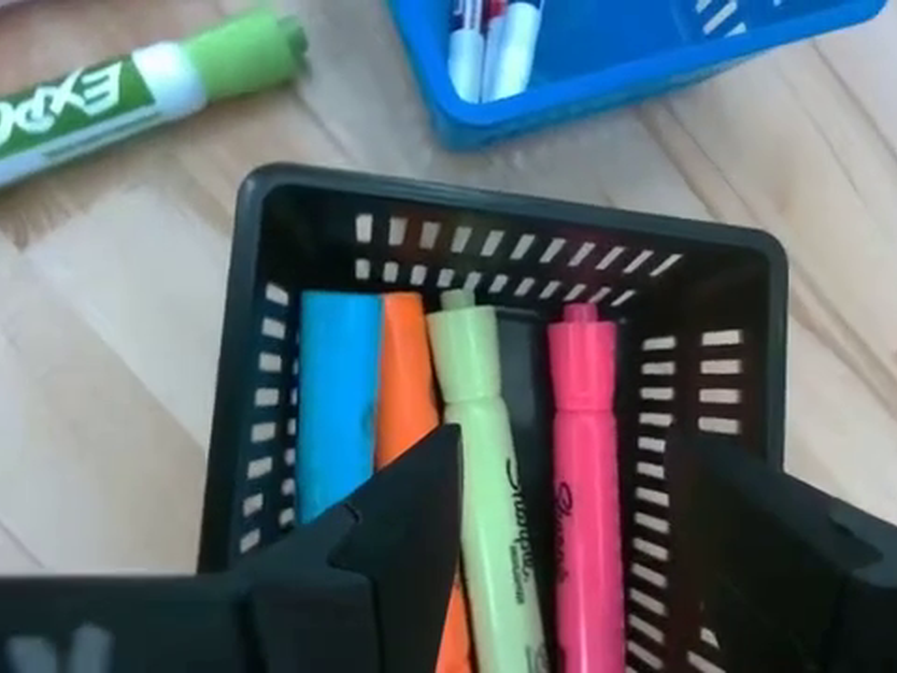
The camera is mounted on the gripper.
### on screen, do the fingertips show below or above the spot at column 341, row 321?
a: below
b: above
a: below

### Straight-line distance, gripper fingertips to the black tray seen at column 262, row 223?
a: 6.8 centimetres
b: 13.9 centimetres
a: 6.8 centimetres

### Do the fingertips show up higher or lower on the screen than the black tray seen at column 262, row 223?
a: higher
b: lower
b: lower

